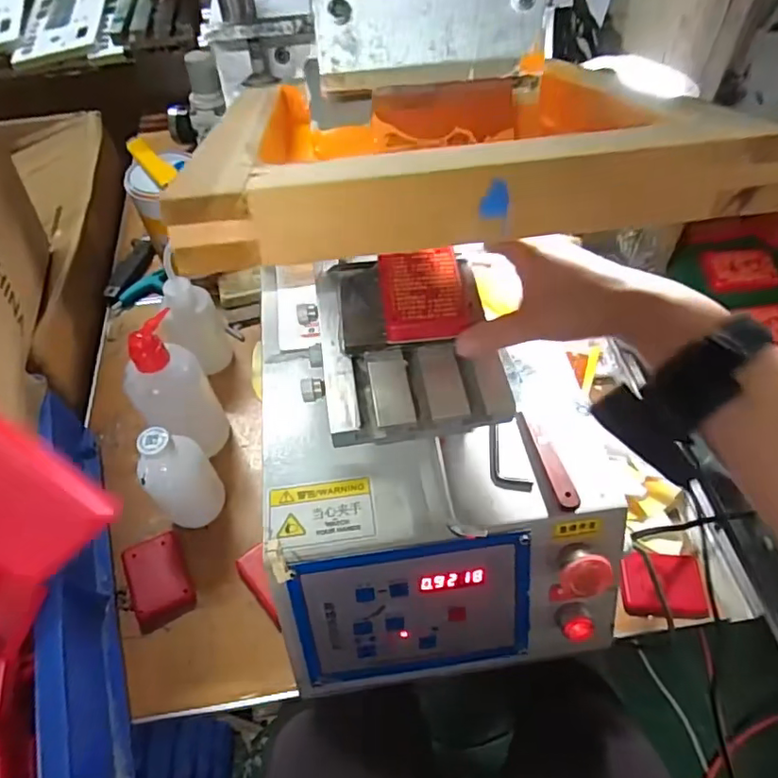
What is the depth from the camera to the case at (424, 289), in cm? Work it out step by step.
Edge pixels: (418, 251), (429, 341)
Actual size across the view: about 6.2 cm
Size in pixels = sqrt((429 - 418)^2 + (341 - 251)^2) = 91 px
Focal length: about 560 px
Depth = focal length * actual size / size in pixels = 560 * 6.2 / 91 = 38.2 cm
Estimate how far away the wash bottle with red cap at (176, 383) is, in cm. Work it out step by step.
Edge pixels: (133, 332), (213, 457)
Actual size across the view: about 15.8 cm
Size in pixels = sqrt((213 - 133)^2 + (457 - 332)^2) = 148 px
Depth = focal length * actual size / size in pixels = 560 * 15.8 / 148 = 59.8 cm
